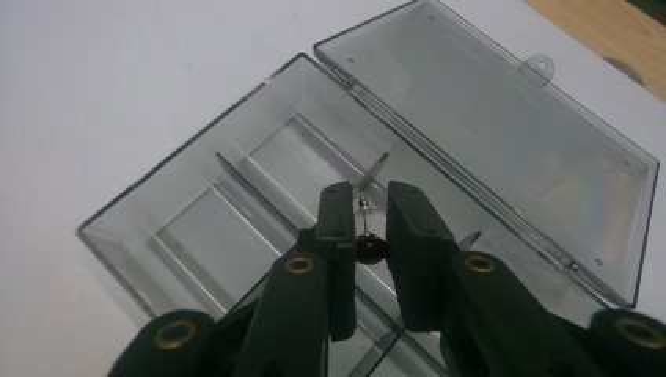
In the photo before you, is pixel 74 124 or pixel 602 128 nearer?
pixel 74 124

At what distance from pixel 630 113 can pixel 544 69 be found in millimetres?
64

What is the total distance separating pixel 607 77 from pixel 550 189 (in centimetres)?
10.0

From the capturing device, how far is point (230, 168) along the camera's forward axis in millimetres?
180

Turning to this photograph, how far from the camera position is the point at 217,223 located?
17.8 cm

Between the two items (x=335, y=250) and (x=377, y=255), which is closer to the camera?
(x=335, y=250)

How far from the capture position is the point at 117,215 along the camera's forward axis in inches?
5.87

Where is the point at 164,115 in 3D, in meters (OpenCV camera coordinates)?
(-0.098, -0.042, 0.198)

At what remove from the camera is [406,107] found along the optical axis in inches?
8.27

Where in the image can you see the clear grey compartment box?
[236, 212]

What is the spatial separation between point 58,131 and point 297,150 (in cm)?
13.4

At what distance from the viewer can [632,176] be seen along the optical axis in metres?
0.205

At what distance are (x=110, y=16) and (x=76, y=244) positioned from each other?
148 millimetres

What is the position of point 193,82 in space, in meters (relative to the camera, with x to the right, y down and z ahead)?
(-0.084, -0.064, 0.207)

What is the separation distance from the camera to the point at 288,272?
0.222ft

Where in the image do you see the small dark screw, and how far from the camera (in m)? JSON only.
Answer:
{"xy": [366, 244], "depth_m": 0.098}

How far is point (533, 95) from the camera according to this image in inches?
8.61

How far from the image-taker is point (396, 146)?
0.538 ft
